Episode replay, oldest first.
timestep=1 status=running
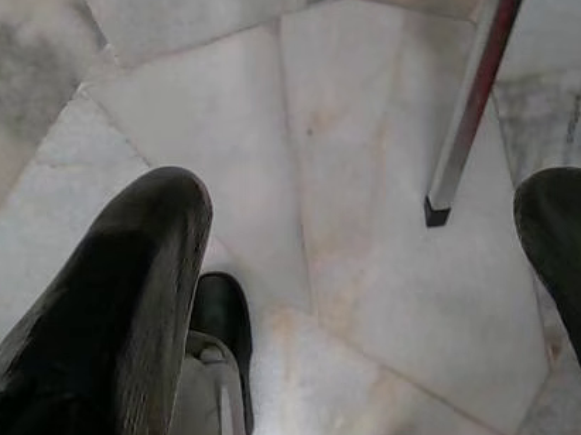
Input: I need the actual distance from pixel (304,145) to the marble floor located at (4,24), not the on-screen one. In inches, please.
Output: approx 14.8 inches
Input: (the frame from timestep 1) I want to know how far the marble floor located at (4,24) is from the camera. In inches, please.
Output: Somewhere near 24.9 inches.
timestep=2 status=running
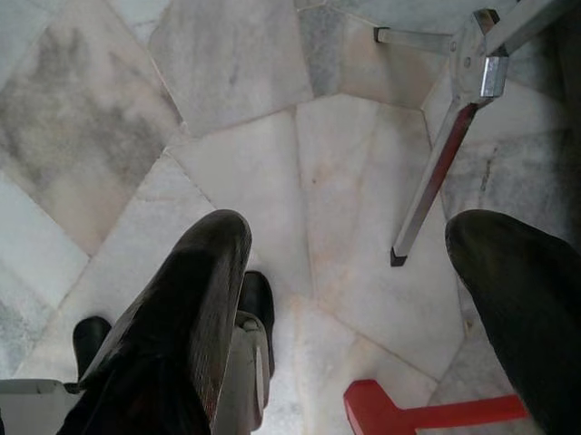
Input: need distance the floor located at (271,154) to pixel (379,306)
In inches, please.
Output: approx 12.8 inches
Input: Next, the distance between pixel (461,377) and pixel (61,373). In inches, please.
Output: Roughly 27.1 inches in a straight line.
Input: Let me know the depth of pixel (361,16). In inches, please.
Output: 25.8 inches.
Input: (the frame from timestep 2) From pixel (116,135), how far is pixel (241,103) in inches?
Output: approx 9.0 inches
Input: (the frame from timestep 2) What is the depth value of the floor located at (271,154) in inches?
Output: About 25.4 inches from the camera.
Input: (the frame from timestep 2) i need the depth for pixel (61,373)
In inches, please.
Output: Somewhere near 24.4 inches.
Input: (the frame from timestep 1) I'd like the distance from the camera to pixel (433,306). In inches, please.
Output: 25.6 inches.
